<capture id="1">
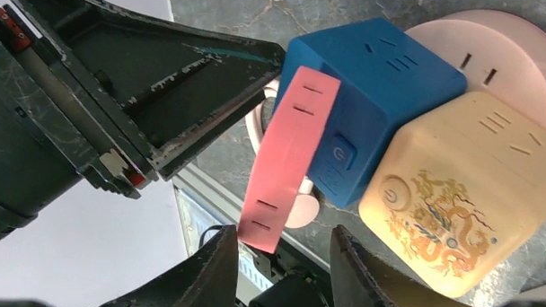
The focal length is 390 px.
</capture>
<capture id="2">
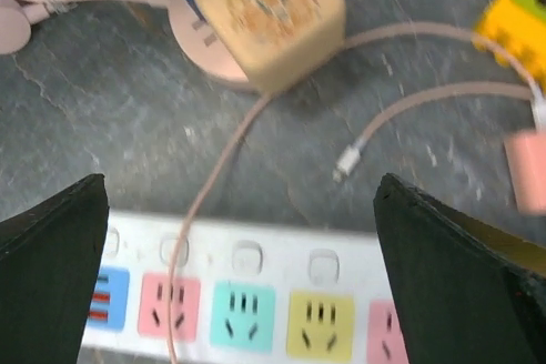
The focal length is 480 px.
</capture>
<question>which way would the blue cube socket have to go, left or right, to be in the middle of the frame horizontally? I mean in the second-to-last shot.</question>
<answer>left</answer>
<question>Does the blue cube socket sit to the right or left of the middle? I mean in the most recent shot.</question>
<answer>left</answer>
